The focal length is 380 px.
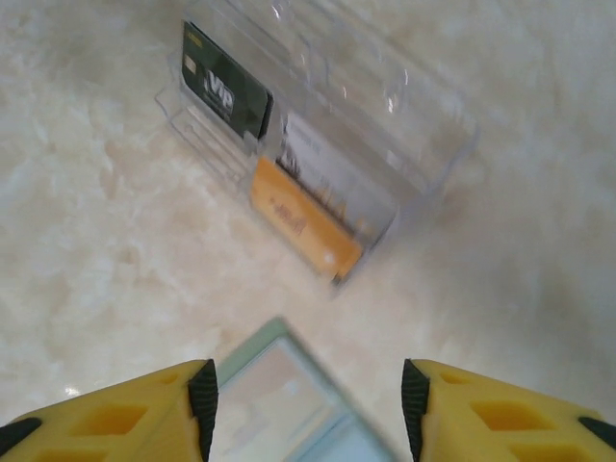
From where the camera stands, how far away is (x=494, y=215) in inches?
10.77

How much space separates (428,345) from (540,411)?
0.195 metres

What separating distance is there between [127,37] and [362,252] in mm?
297

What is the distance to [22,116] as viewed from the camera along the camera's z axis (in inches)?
12.62

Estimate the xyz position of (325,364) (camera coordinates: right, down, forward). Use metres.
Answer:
(0.012, 0.086, 0.251)

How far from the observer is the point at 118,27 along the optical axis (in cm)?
34.3

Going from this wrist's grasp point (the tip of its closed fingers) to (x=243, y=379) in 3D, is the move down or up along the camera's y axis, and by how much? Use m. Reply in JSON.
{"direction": "down", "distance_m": 0.058}

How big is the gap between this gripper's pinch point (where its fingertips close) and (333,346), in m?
0.166

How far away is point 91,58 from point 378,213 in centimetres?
29.9

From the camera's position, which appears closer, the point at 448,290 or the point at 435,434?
the point at 435,434

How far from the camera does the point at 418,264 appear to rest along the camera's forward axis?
0.874 feet

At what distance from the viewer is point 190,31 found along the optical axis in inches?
9.84

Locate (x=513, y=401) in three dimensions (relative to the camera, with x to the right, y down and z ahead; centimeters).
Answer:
(3.8, 3.1, 6.9)

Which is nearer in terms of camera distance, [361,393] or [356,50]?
[361,393]

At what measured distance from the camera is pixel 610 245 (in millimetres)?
262

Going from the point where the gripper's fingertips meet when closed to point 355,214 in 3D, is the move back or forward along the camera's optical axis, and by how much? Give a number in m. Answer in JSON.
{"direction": "forward", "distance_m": 0.132}

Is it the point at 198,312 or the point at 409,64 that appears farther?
the point at 409,64

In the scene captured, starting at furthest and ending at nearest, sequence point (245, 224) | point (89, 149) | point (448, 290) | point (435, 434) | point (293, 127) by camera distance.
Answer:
point (89, 149) → point (245, 224) → point (448, 290) → point (293, 127) → point (435, 434)

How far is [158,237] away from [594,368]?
0.311 m

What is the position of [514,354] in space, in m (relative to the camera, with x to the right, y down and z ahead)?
(0.135, 0.078, 0.246)

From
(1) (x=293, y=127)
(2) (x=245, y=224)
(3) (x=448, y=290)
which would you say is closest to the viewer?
(1) (x=293, y=127)

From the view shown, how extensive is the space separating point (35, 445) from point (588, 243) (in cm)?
31.7

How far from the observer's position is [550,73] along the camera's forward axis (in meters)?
0.305

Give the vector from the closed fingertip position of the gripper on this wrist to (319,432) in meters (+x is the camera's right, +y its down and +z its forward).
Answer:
(0.006, 0.087, 0.140)

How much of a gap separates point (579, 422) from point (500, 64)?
322mm

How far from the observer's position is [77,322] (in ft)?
0.876

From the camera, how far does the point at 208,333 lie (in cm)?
26.0
